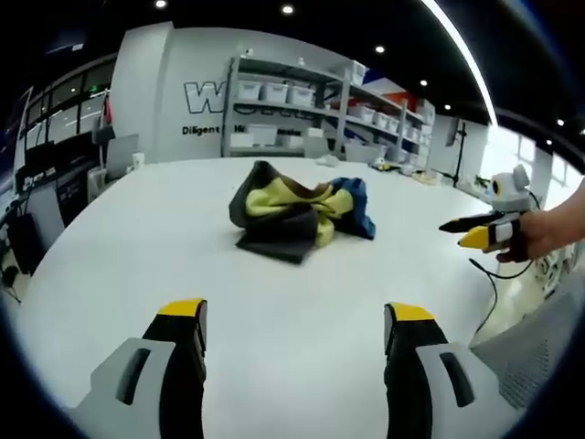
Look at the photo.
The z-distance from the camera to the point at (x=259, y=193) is 12 inches.
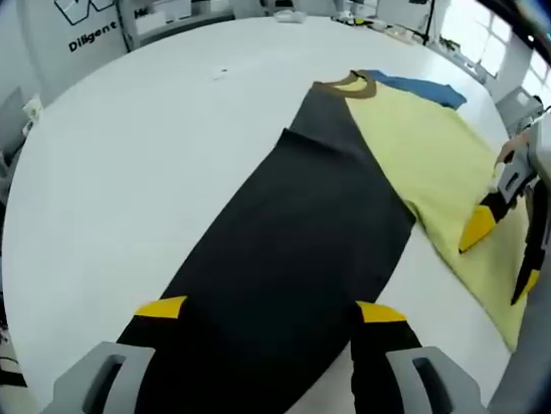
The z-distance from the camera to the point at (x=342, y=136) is 8 inches.
